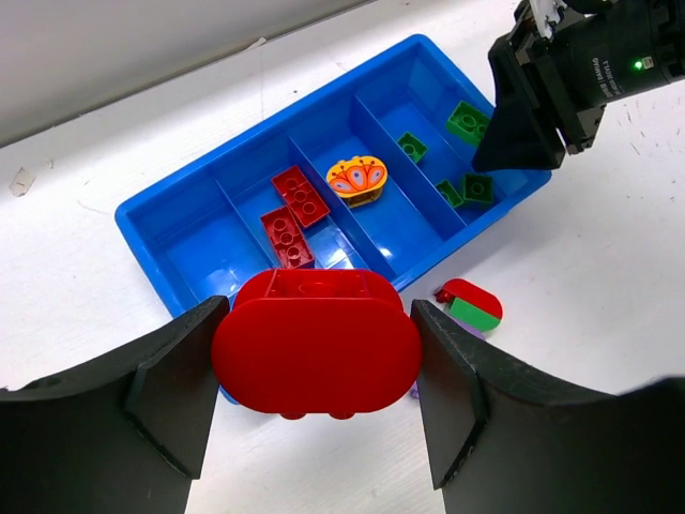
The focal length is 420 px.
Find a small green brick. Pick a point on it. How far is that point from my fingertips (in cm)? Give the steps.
Where the fingertips would meet: at (319, 308), depth ≈ 14.9 cm
Small green brick: at (414, 149), depth ≈ 45.3 cm
Ahead = object depth − fingertip depth = 45.3 − 14.9 = 30.4 cm
Right of the fingertips ≈ 9.2 cm
Down from the fingertips ≈ -13.7 cm
Total distance = √(ahead² + right² + down²) = √(30.4² + 9.2² + (-13.7)²) = 34.6 cm
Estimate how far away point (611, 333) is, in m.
0.429
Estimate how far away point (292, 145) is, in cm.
41.1
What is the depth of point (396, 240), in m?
0.443
